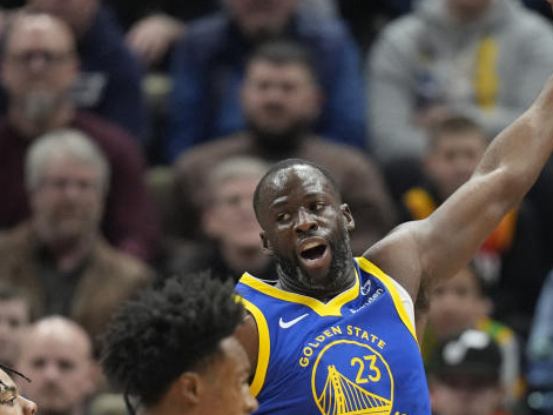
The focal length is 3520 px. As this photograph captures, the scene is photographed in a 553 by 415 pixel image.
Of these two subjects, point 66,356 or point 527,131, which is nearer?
point 527,131

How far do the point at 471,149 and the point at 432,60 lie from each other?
2.18m

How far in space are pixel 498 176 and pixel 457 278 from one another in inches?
258

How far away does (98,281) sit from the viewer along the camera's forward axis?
19583 millimetres

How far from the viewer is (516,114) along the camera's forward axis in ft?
74.8

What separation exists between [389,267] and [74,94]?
10.4 metres

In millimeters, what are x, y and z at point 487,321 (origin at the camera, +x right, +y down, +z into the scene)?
(1204, 649, 20045)

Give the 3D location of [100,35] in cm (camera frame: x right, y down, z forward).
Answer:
(-113, -110, 2263)

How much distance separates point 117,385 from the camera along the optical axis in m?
10.2

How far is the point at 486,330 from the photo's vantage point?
1972 cm

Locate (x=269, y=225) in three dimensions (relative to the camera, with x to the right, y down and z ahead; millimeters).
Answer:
(-24, 59, 11837)

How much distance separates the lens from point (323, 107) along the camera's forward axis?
2301cm

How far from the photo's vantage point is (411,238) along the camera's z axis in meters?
12.6

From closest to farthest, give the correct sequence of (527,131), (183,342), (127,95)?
(183,342)
(527,131)
(127,95)

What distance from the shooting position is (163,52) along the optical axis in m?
24.5

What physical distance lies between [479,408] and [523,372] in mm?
2468

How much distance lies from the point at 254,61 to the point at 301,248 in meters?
9.77

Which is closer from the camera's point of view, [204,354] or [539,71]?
[204,354]

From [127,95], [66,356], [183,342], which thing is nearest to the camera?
[183,342]

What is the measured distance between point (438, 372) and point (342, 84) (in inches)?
204

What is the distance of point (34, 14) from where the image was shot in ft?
72.4

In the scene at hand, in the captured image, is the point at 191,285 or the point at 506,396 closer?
the point at 191,285

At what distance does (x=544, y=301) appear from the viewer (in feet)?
66.4
